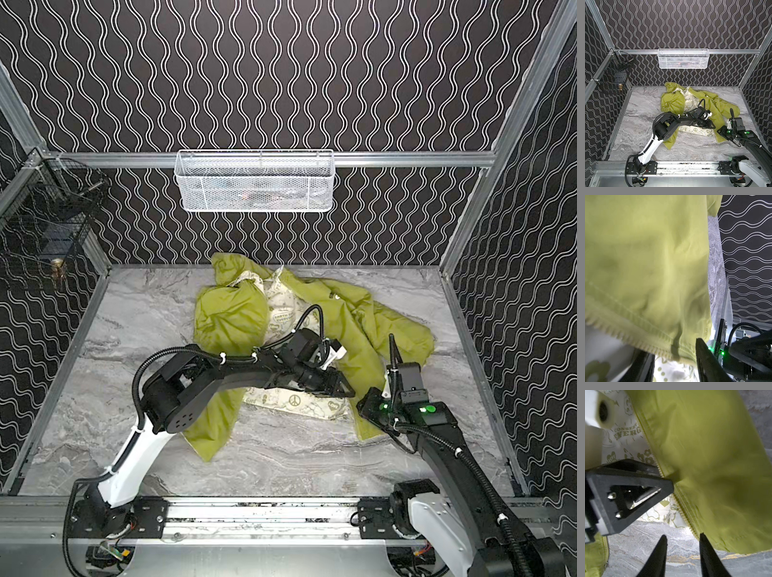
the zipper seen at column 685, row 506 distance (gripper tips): 6.2cm
